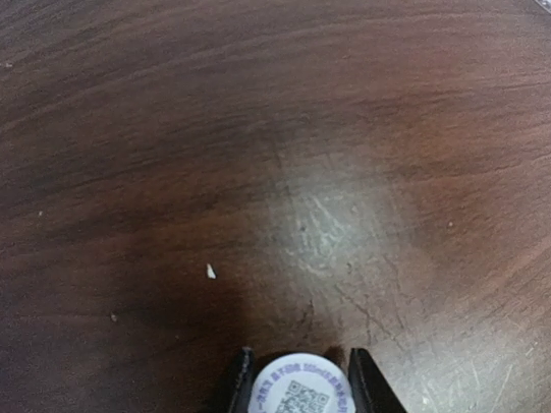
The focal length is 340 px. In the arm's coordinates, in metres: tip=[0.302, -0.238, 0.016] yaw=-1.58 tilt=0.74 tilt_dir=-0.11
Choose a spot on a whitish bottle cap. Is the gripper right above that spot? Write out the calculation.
Whitish bottle cap: at (301, 400)
Spot straight below the gripper: (302, 364)
Gap right in the image ~ -0.001 m
Gap up in the image ~ -0.008 m
Image right, in the arm's axes = (cos(yaw), sin(yaw)) = (cos(-1.58), sin(-1.58)) = (-0.009, -1.000)
Image up, in the arm's axes = (-sin(yaw), cos(yaw)) = (1.000, -0.009)
Move = gap right * image right + gap up * image up = -0.001 * (-0.009, -1.000) + (-0.008) * (1.000, -0.009) = (-0.008, 0.001) m
Goal = tip + move = (0.302, -0.238) + (-0.008, 0.001) = (0.294, -0.237) m
Distance to move = sqrt((-0.008)**2 + 0.001**2) = 0.008 m
Lined up (within 0.02 m)? 0.008 < 0.02, so yes
